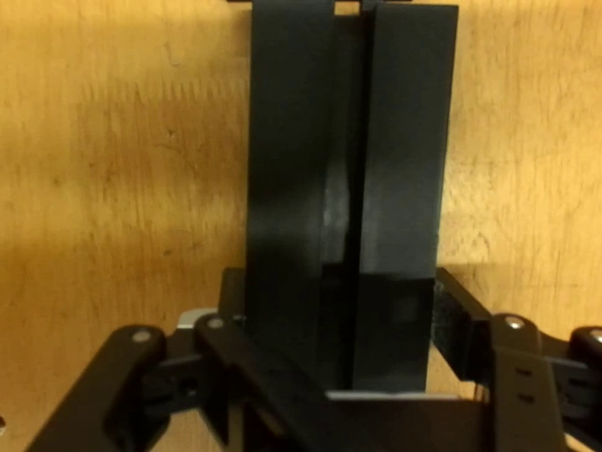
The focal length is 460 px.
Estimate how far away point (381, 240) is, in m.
0.147
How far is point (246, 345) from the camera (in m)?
0.108
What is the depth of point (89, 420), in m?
0.087
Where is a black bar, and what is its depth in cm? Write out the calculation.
Location: (414, 27)
Edges: (363, 193), (440, 200)
Size in the image = √((440 - 363)² + (200 - 193)²) = 77 px
Actual size ≈ 2.4 cm
Depth = focal length · actual size / size in the image = 460 · 2.4 / 77 = 14.3 cm
